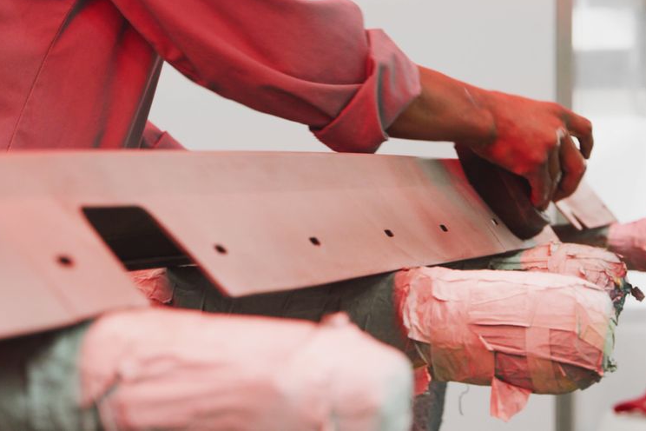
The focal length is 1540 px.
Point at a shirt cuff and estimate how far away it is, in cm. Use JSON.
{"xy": [374, 99], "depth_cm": 149.4}
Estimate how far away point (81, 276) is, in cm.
105.9
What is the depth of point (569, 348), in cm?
122.5
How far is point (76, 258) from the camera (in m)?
1.068
